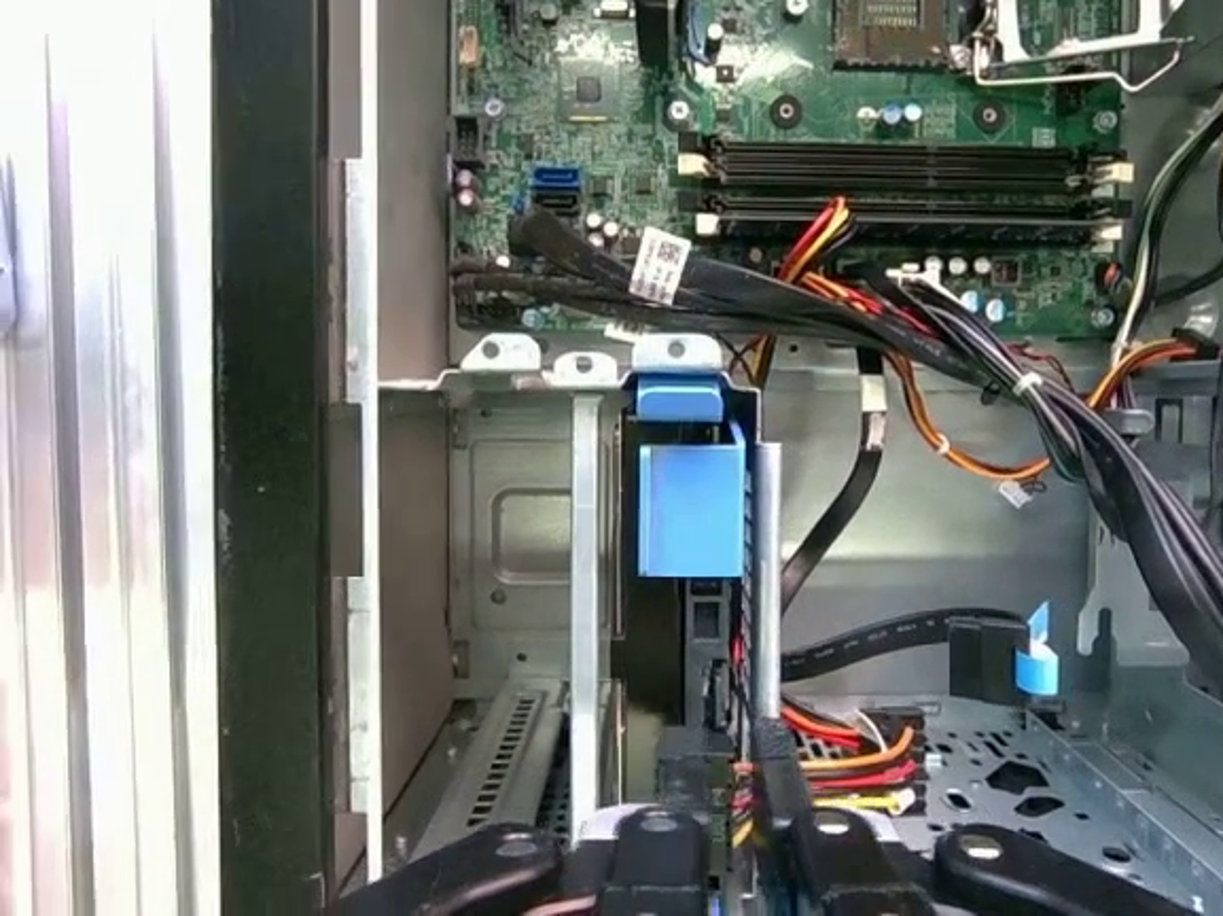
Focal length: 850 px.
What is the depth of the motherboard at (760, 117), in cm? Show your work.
Physical span: about 24.1 cm
Edge pixels: (450, 117), (1120, 117)
Span in pixels = 1120 - 450 = 670 px
Distance from the camera = focal length * physical span / span in pixels = 850 * 24.1 / 670 = 30.6 cm
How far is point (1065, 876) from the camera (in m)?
0.10
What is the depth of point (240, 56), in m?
0.14
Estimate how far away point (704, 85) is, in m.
0.30
